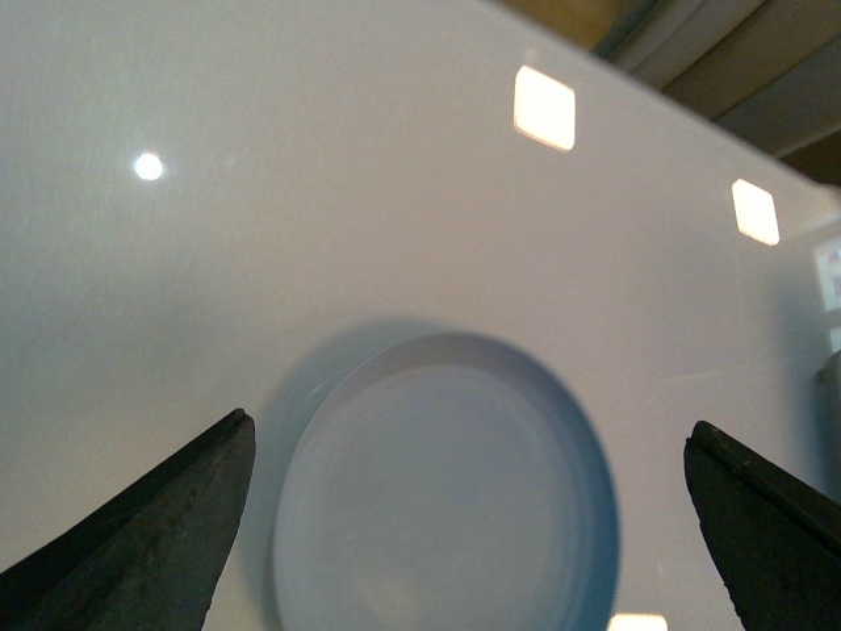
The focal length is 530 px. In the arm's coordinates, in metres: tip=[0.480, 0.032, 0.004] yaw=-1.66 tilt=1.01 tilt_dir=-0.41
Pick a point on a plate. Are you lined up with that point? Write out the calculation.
Plate: pixel (448, 502)
Going straight down, the gripper lands at: (266, 497)
Offset right in the image ~ 0.095 m
Offset up in the image ~ 0.003 m
Image right, in the arm's axes = (cos(yaw), sin(yaw)) = (cos(-1.66), sin(-1.66)) = (-0.089, -0.996)
Image up, in the arm's axes = (-sin(yaw), cos(yaw)) = (0.996, -0.089)
Move = offset right * image right + offset up * image up = 0.095 * (-0.089, -0.996) + 0.003 * (0.996, -0.089) = (-0.005, -0.095) m
Goal = tip + move = (0.480, 0.032) + (-0.005, -0.095) = (0.475, -0.063) m
Distance to move = sqrt((-0.005)**2 + (-0.095)**2) = 0.095 m
Lined up (within 0.02 m)? 0.095 >= 0.02, so no
